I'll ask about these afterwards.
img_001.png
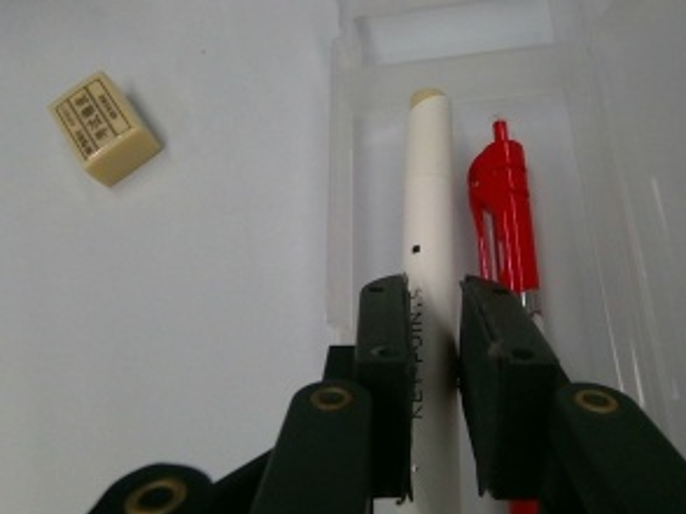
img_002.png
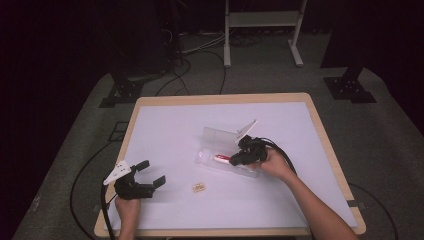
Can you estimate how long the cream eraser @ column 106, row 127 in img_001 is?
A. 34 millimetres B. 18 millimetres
A
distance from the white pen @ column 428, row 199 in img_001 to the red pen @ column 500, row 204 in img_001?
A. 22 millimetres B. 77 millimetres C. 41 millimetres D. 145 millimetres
C
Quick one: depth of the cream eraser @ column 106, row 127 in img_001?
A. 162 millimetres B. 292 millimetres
A
